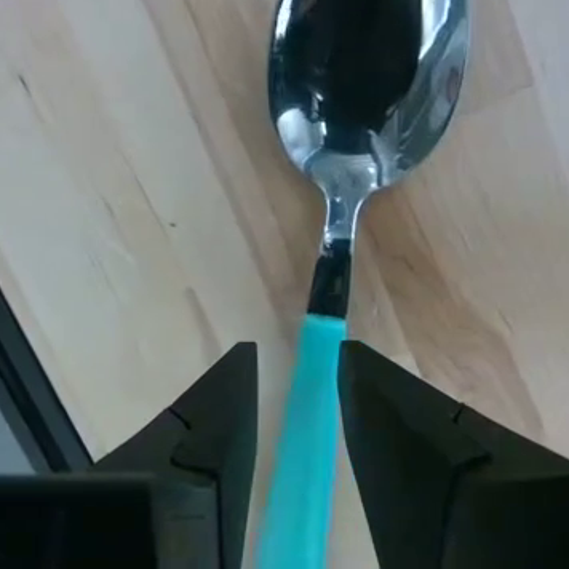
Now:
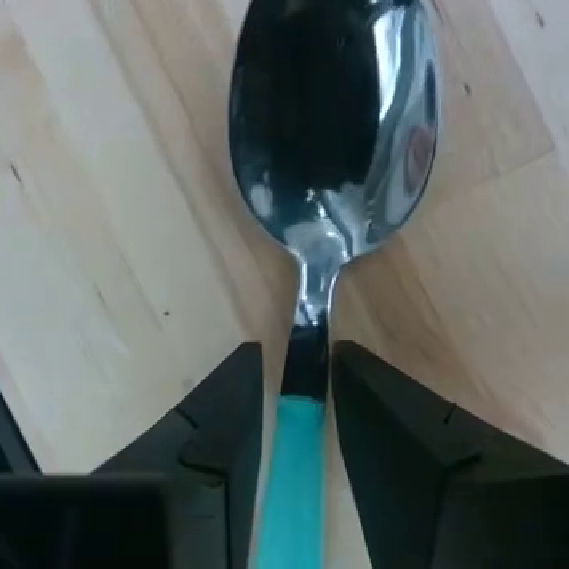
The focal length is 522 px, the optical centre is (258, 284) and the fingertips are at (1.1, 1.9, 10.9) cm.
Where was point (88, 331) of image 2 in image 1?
[94, 239]
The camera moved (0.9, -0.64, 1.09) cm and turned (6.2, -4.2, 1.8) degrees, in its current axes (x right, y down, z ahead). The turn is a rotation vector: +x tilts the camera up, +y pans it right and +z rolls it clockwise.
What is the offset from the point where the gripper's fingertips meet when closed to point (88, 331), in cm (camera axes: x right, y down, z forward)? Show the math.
In image 1: (94, 239)
Lens distortion: small
Without the rotation = (94, 239) rotated by (-6.2, 4.2, -1.8) degrees = (135, 300)
Parallax in x = 135 − 88 = 47 px
Pixels from centre = 135 − 258 = -123 px
Depth = (focal length × move right − pixels from centre × move ahead) / parallax = (522 × 0.9 − (-123) × 1.09) / 47 = (469.8 − (-134.07)) / 47 = 603.87 / 47 = 12.8 cm
Right of the camera = (x − centre x) × depth / focal length = (88 − 258) × 12.8 / 522 = -4.2 cm
Down from the camera = (y − centre y) × depth / focal length = (331 − 284) × 12.8 / 522 = 1.2 cm
From the fingertips = (right, down, depth) − fingertips = (-4.2, 1.2, 12.8) − (1.1, 1.9, 10.9) = (-5.3, -0.7, 1.9) cm
Would the fingertips close on that exact spot? no
